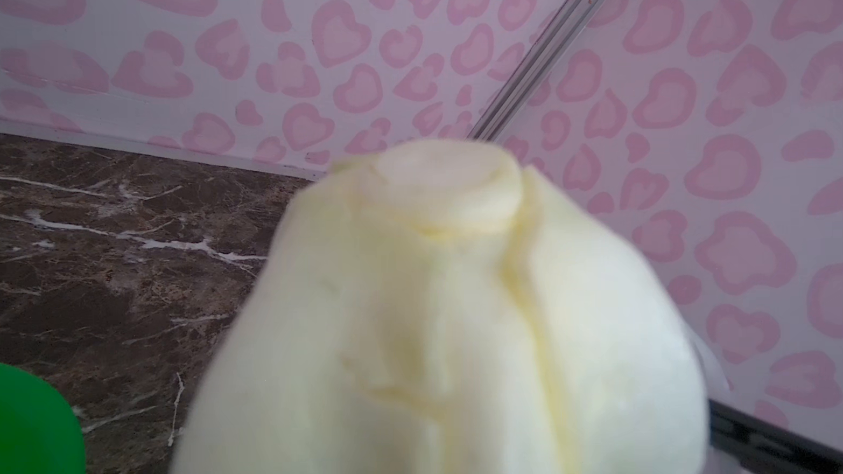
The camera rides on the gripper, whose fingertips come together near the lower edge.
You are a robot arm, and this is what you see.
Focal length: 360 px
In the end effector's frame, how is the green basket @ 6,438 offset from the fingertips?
It's 21.8 centimeters to the left, 7.7 centimeters down and 6.7 centimeters forward in the gripper's frame.
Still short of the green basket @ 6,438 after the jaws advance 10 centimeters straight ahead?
no
